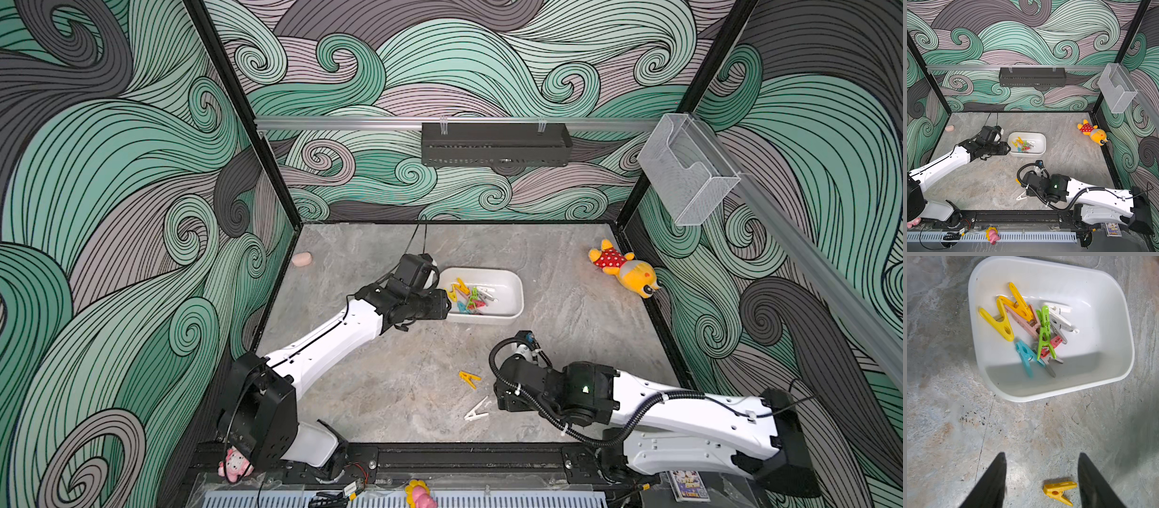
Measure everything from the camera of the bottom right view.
Do you know how wide the box @ <1096, 324> is? [centimeters] No need to be exact. 17 centimeters
Along the viewing direction, how far away is the box @ <1096, 324>? [centimeters] No need to be exact. 33 centimeters
